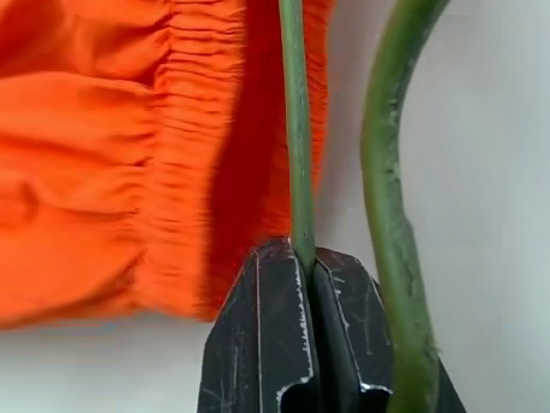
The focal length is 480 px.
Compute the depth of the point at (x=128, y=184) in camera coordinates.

Approximately 11.5 centimetres

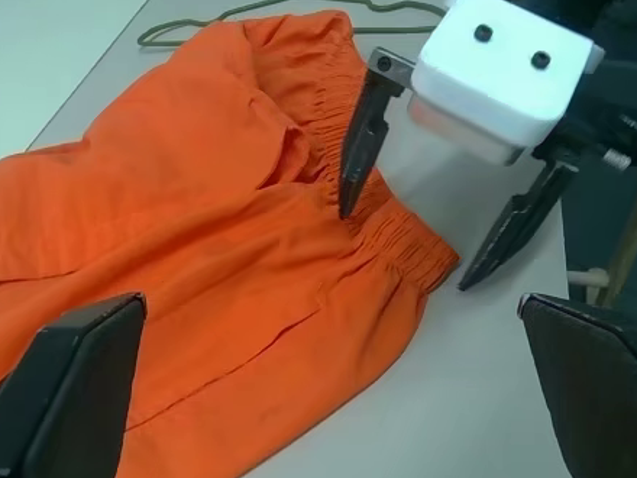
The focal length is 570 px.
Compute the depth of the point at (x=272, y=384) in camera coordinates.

Approximately 24.7 centimetres

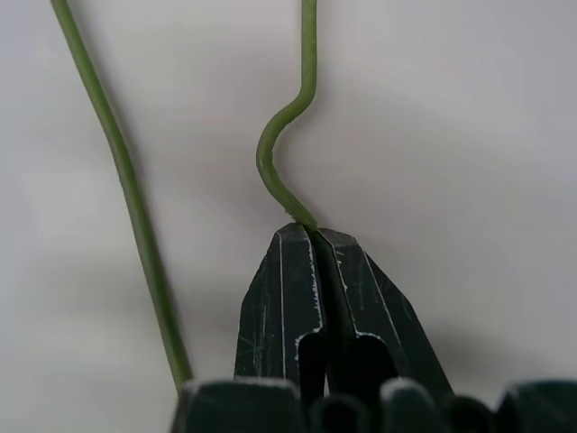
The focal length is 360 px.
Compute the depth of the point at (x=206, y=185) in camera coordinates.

Approximately 10.7 centimetres

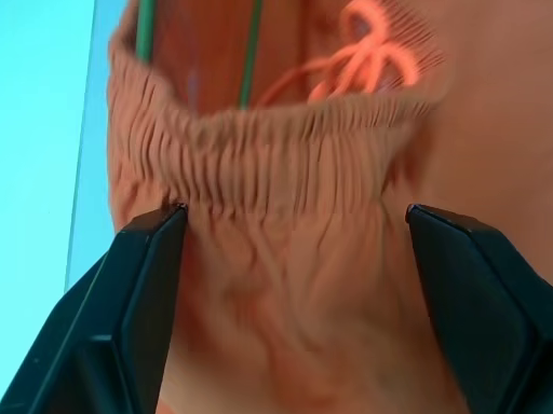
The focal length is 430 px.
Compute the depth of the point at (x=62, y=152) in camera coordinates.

Approximately 36.2 centimetres

